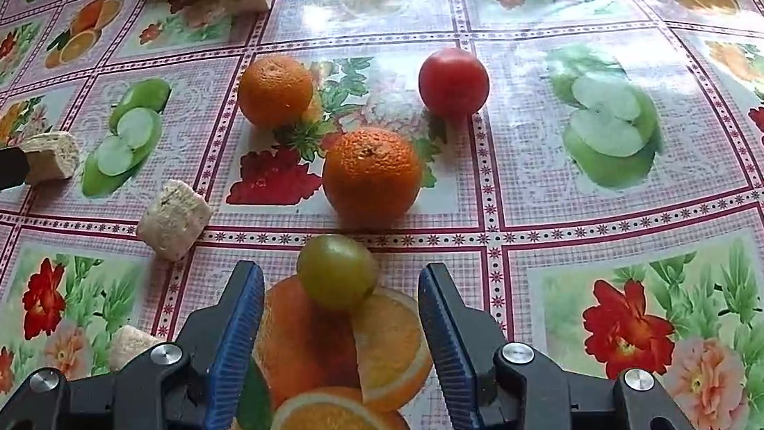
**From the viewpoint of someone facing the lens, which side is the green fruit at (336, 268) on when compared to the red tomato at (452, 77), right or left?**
right

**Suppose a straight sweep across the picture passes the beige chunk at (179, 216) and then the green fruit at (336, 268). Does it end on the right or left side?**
right

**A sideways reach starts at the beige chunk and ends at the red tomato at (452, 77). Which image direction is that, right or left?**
right

